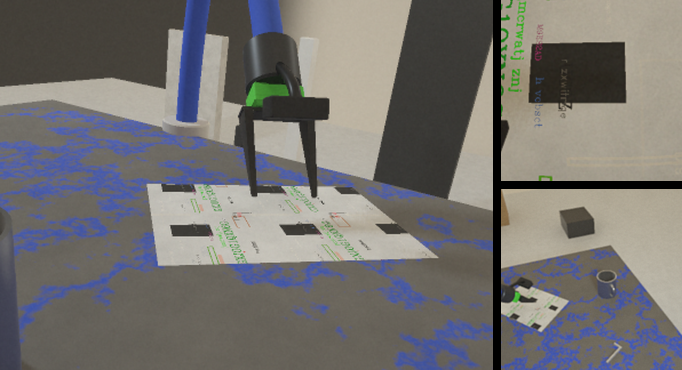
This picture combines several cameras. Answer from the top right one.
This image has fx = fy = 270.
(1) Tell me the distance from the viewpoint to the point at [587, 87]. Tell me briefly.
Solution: Around 4.7 in.
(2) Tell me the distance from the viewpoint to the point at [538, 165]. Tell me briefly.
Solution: Around 4.5 in.
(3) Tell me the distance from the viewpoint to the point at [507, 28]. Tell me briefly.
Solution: Around 5.0 in.
